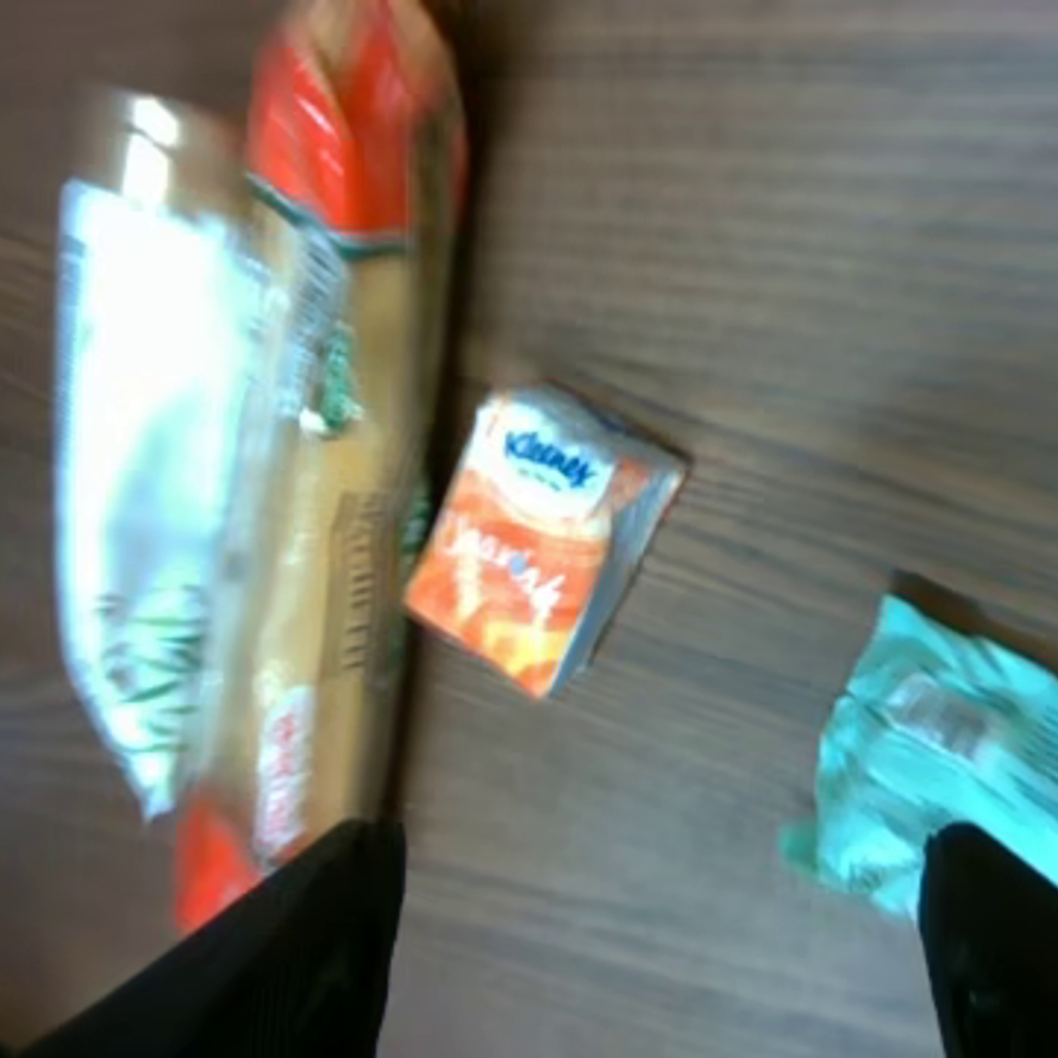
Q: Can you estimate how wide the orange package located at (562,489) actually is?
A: 5.3 cm.
